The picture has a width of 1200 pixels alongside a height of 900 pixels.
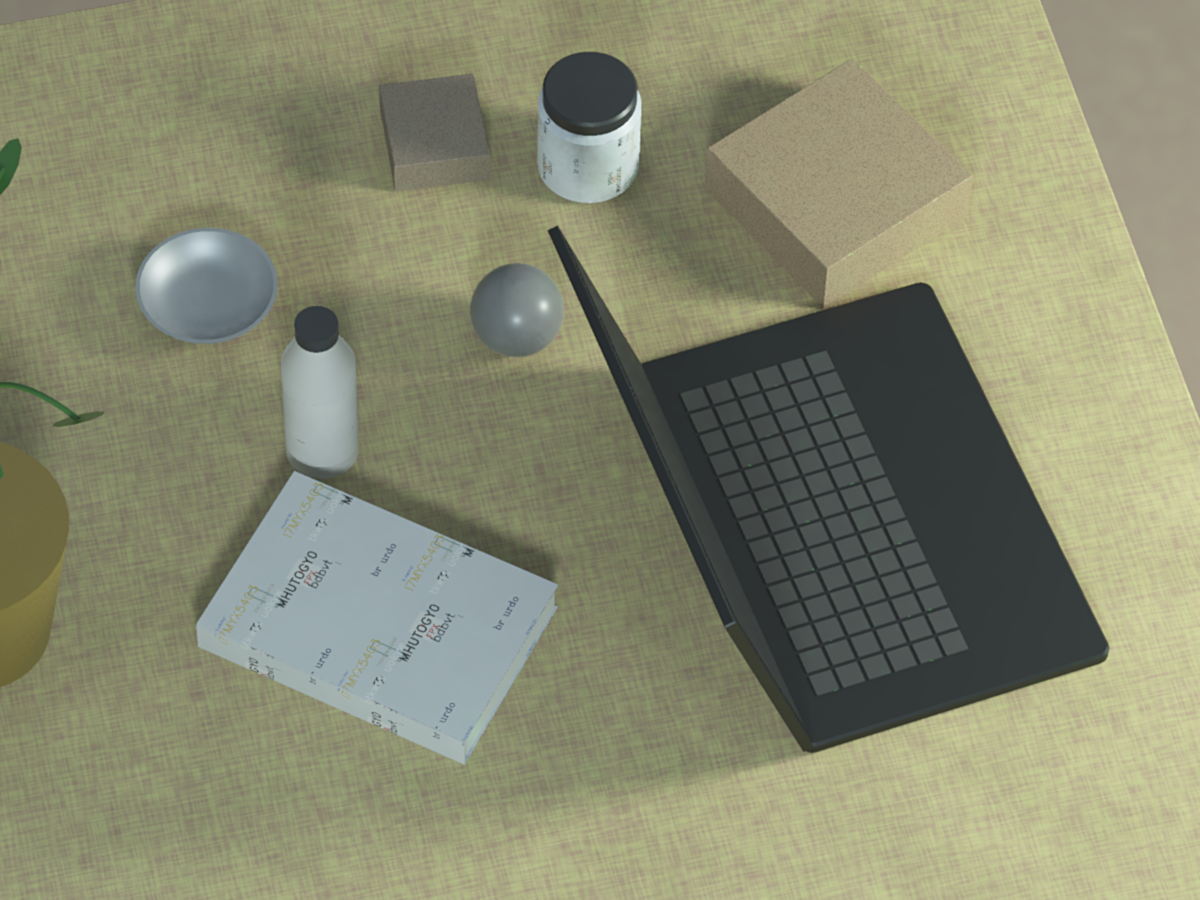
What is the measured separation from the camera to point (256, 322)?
352.6cm

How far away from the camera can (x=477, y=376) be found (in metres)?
3.53

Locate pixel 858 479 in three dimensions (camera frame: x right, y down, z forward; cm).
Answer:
(18.0, 2.1, 347.3)

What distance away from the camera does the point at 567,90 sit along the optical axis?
3.56 m

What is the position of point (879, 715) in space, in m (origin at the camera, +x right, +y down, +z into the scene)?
(0.189, 0.180, 3.369)

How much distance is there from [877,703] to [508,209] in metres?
0.49

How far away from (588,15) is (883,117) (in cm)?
25.5

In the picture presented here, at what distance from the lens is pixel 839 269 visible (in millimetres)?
3542

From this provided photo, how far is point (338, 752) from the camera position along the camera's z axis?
11.018 feet

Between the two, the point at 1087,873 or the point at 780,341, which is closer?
the point at 1087,873

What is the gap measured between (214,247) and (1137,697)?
738 millimetres

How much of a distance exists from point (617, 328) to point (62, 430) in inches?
15.75

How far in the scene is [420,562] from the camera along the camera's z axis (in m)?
3.41

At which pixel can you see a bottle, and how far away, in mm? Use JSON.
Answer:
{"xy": [319, 396], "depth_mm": 3396}

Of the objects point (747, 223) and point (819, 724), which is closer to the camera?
point (819, 724)

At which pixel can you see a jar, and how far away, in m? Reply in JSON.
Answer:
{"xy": [589, 127], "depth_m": 3.541}

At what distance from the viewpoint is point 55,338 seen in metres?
3.54

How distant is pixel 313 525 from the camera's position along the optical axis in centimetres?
342.4
